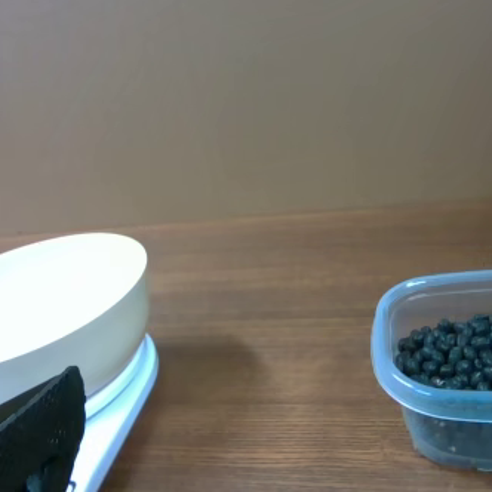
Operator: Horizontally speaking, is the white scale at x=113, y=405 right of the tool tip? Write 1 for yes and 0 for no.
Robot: 0
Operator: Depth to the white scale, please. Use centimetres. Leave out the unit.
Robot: 33.0
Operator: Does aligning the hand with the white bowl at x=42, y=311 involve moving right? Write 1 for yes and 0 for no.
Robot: 0
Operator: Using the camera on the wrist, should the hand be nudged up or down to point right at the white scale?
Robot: down
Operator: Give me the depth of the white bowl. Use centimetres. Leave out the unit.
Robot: 39.6
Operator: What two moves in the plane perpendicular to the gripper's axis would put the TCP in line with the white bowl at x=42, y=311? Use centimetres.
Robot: left by 23.1, down by 15.9
